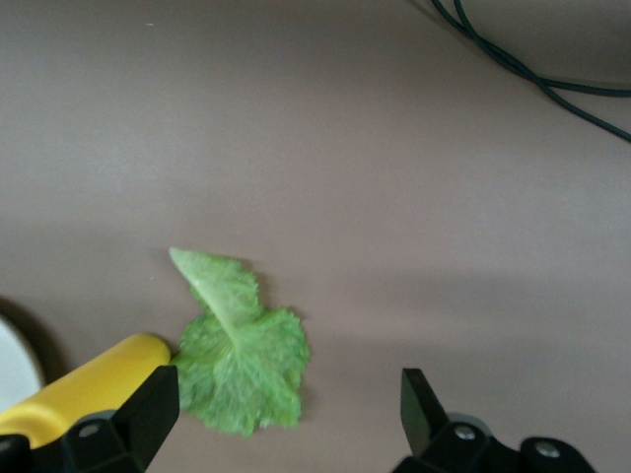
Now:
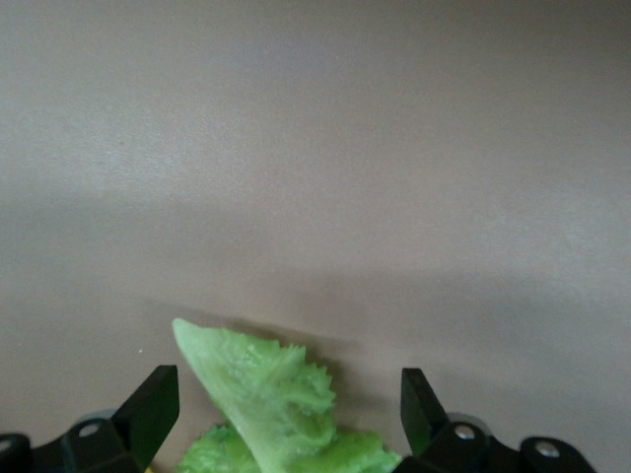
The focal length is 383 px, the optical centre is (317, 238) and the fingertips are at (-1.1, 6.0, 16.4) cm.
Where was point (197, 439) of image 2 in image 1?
[189, 323]
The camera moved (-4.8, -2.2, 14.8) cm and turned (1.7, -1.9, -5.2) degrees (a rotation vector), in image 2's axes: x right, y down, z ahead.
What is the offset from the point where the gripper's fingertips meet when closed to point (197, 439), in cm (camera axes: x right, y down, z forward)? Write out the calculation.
Same point in image 1: (189, 323)
Lens distortion: small
Without the rotation = (189, 323) rotated by (-1.7, 1.9, 5.2) degrees = (195, 323)
Shift in y = 323 - 439 = -116 px
Pixels from centre = 323 - 238 = 85 px
Depth = (focal length * move down - pixels from centre * move ahead) / shift = (383 * (-2.2) - 85 * 14.8) / (-116) = (-842.6 - 1258) / (-116) = -2100.6 / (-116) = 18.1 cm
Right of the camera = (x - centre x) * depth / focal length = (197 - 317) * 18.1 / 383 = -5.7 cm
Down from the camera = (y - centre y) * depth / focal length = (439 - 238) * 18.1 / 383 = 9.5 cm
From the fingertips = (right, down, depth) - fingertips = (-5.7, 9.5, 18.1) - (-1.1, 6.0, 16.4) = (-4.6, 3.5, 1.7) cm
Would the fingertips close on that exact spot? no
